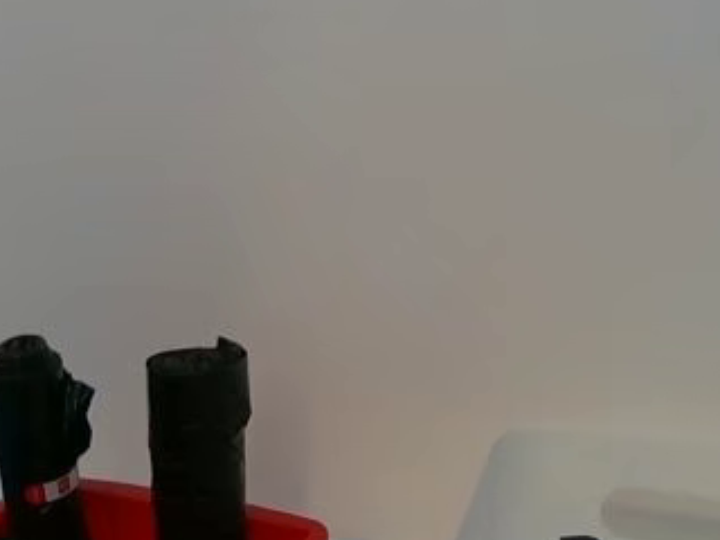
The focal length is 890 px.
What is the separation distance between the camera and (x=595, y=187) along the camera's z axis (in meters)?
0.46

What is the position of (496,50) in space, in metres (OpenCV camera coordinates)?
(0.070, -0.113, 0.458)

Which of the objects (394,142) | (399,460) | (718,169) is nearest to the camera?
(718,169)

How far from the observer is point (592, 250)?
1.543ft

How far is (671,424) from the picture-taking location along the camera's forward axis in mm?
483

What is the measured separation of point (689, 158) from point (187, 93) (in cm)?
27.8

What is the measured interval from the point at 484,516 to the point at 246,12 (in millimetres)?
296

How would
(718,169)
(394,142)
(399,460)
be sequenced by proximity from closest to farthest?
(718,169)
(394,142)
(399,460)

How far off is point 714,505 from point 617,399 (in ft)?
0.24

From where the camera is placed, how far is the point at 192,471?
1.361 ft

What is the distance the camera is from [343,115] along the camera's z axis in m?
0.49

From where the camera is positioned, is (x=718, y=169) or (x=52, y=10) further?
(x=52, y=10)

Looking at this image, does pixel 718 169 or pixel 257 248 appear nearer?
pixel 718 169

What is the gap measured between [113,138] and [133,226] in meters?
0.06

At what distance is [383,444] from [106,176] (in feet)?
0.78

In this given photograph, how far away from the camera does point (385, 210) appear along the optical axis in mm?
499

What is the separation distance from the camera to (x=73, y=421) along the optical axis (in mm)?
438

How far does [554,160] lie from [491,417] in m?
0.15

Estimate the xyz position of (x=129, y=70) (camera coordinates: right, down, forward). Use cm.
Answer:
(-13.6, -11.7, 52.3)

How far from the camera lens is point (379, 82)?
1.576ft

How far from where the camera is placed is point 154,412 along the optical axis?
416 millimetres

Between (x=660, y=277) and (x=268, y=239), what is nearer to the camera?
(x=660, y=277)

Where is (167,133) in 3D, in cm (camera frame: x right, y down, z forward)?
(-11.4, -8.0, 52.6)
